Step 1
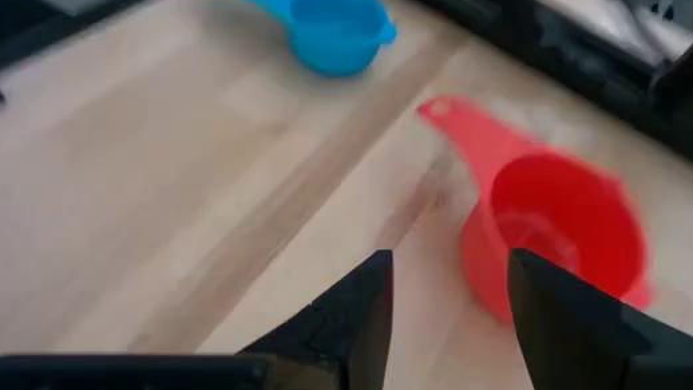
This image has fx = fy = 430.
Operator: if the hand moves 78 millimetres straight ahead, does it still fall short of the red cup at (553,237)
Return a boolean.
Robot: true
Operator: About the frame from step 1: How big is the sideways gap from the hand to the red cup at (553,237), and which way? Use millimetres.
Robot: 75 right
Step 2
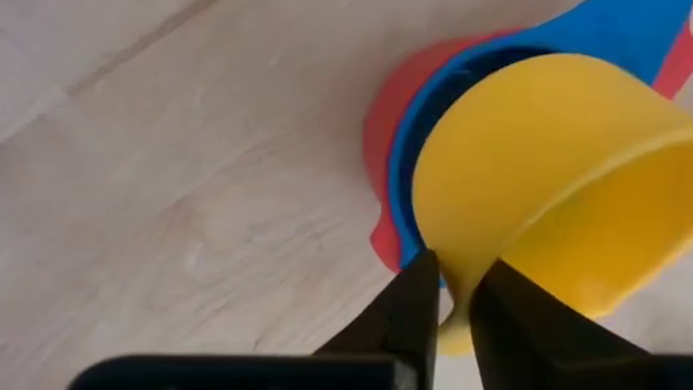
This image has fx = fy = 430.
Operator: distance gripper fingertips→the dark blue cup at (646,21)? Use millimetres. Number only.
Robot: 102
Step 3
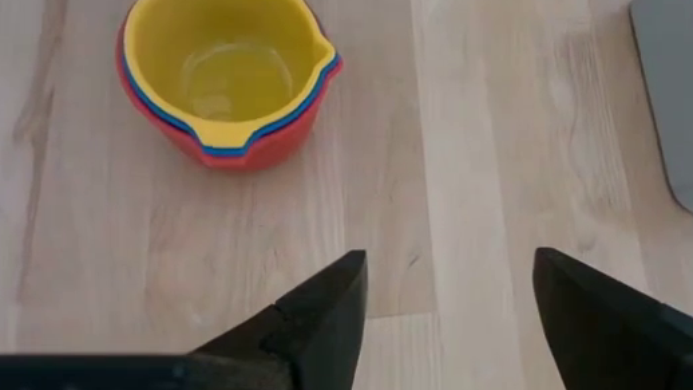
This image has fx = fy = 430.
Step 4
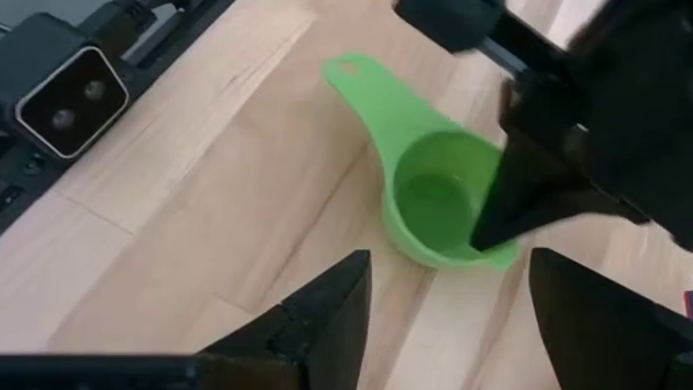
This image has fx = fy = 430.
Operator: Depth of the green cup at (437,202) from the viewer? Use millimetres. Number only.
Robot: 244
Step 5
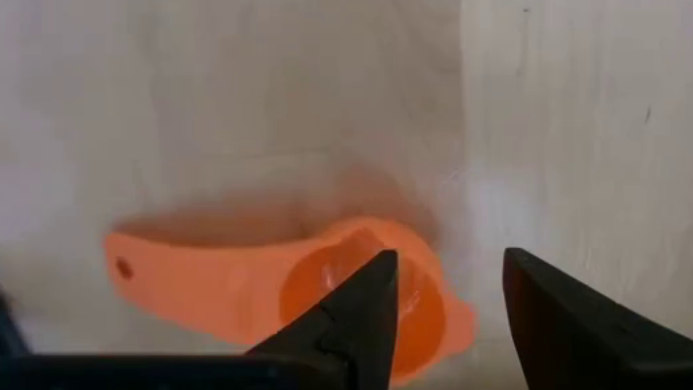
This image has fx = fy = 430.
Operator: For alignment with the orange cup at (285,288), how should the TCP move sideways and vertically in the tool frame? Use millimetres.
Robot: 54 left and 31 down
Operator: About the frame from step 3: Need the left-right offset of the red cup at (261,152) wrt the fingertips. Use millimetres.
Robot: 74 left
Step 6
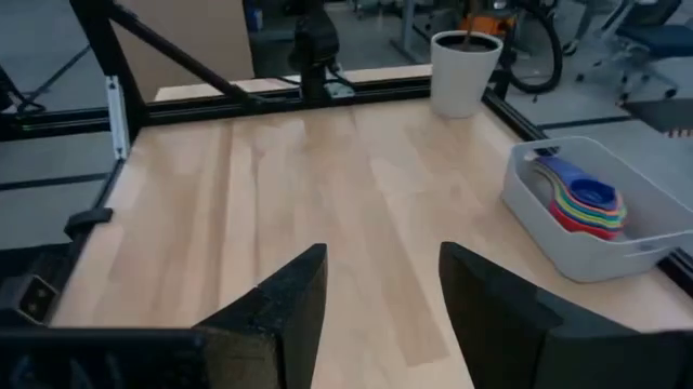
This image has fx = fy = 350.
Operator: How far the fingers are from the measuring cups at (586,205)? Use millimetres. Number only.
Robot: 414
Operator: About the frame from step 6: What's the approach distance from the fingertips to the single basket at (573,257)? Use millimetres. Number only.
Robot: 257
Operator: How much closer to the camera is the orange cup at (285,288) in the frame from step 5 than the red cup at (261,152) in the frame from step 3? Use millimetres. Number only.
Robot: 35
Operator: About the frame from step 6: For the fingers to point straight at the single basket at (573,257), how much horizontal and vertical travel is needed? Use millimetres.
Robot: 251 right and 152 down
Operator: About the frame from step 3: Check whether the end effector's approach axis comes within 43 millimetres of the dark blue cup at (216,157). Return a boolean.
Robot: false
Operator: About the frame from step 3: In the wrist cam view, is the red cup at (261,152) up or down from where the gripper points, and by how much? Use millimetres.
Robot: 5 up
